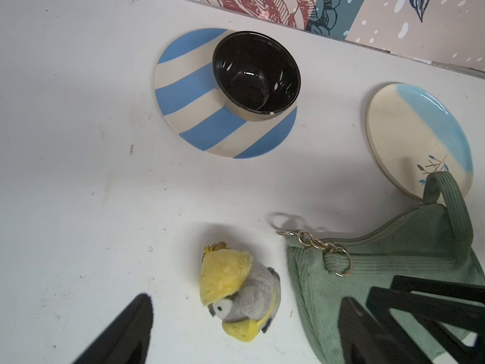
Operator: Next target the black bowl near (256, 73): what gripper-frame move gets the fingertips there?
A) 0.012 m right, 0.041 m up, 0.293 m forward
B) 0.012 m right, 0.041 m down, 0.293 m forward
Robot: A
